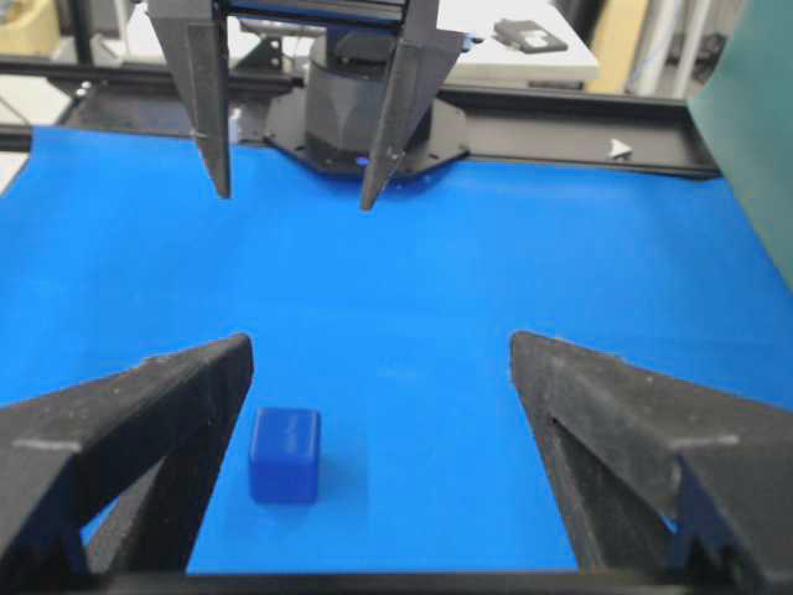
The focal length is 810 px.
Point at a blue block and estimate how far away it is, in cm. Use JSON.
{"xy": [285, 446], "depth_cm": 44.0}
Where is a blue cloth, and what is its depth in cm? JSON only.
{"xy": [381, 315], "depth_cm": 59.9}
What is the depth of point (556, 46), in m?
1.084
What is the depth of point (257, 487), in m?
0.453
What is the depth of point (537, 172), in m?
0.752
